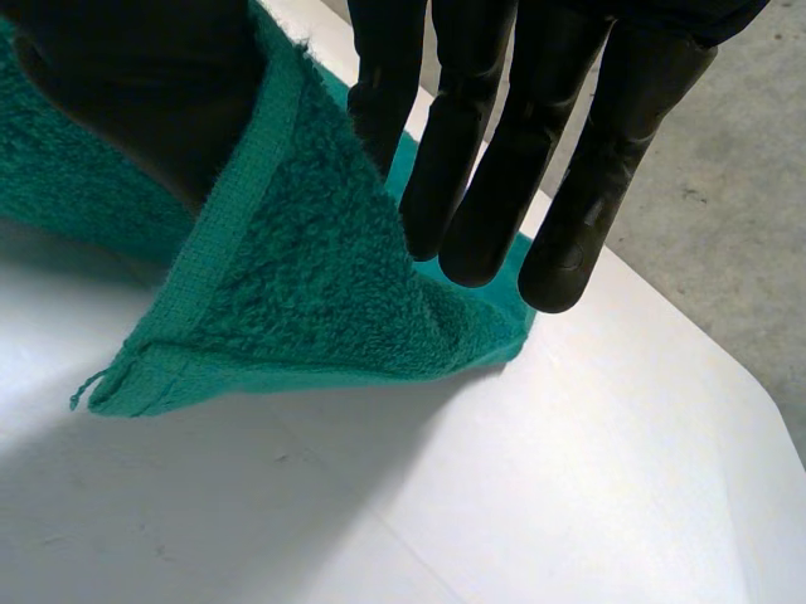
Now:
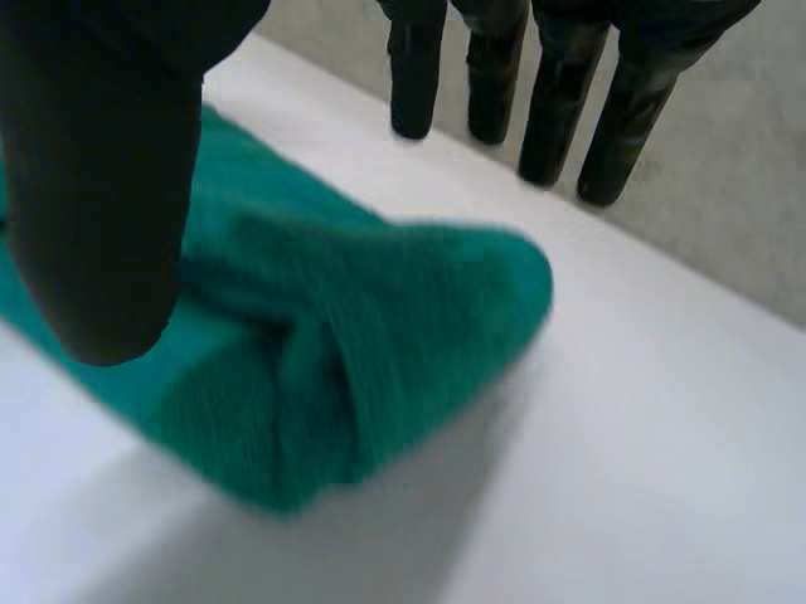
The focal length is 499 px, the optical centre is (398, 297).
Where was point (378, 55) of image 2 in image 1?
out of view
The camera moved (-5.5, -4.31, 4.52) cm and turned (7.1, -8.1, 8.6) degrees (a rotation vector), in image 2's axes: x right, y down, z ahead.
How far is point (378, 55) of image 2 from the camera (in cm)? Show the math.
Same point in image 1: out of view, so can't triangulate
Depth ≈ 67.6 cm
